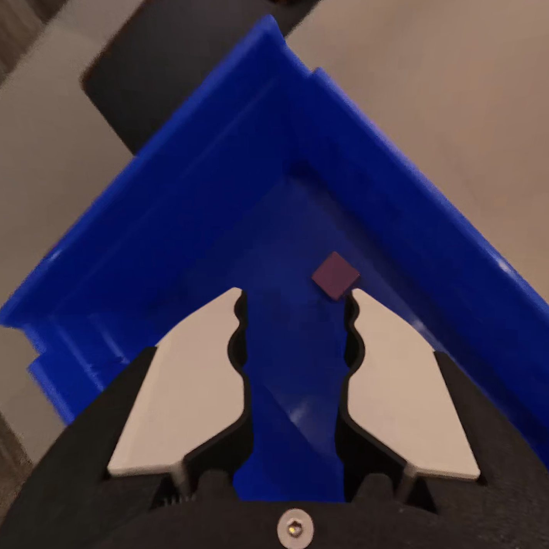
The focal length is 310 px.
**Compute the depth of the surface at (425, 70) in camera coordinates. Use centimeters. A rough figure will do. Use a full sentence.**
The surface at (425, 70) appears at a camera distance of 23 cm.

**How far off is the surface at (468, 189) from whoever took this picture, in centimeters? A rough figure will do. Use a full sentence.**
The surface at (468, 189) sits 22 cm from the camera.

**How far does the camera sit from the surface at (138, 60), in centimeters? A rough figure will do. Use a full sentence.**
The surface at (138, 60) sits 30 cm from the camera.

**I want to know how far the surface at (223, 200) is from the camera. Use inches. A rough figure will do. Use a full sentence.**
The estimated depth of the surface at (223, 200) from the camera is 9 in.

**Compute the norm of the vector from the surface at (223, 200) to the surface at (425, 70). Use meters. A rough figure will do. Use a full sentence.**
In the real scene, the surface at (223, 200) and the surface at (425, 70) are separated by 0.17 m, point to point.

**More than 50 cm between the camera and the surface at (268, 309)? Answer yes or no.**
no

